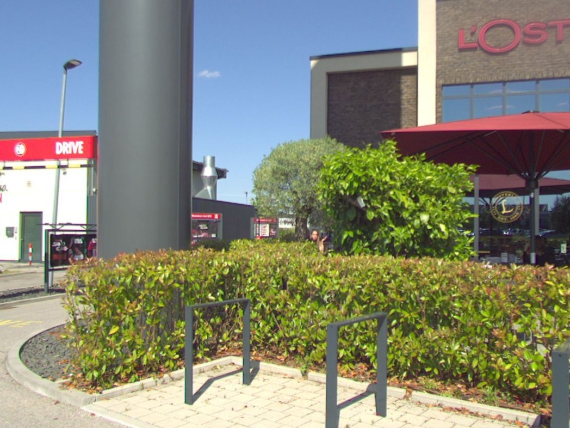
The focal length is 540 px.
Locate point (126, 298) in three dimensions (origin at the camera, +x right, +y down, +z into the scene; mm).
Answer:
(-3665, 1909, 12516)

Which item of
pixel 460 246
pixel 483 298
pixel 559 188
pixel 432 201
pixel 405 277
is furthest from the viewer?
pixel 559 188

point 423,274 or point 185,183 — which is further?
point 185,183

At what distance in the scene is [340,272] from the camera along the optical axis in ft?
17.4

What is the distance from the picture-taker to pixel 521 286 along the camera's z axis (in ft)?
13.8

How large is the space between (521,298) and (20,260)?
25.4 metres

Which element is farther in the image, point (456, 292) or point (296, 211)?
point (296, 211)

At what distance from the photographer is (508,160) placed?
410 inches

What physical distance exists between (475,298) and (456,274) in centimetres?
25

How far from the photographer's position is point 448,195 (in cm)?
643

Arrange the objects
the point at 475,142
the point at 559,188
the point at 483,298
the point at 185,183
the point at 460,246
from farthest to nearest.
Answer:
the point at 559,188
the point at 475,142
the point at 185,183
the point at 460,246
the point at 483,298

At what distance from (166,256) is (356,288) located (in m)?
1.90

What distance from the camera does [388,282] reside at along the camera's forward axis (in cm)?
494

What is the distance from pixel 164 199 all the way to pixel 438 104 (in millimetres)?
12654

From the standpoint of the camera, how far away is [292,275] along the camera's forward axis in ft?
18.1

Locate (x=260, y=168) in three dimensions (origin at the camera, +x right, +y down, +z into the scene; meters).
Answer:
(-0.46, -0.84, 10.43)

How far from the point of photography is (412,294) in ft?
16.4

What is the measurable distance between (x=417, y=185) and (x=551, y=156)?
13.1 feet

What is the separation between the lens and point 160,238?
651 centimetres

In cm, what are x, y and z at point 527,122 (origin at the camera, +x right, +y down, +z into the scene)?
(310, -113, 697)

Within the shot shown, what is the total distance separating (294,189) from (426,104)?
861 centimetres

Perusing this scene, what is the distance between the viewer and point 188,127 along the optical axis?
6.96 metres

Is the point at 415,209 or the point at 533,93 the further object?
the point at 533,93
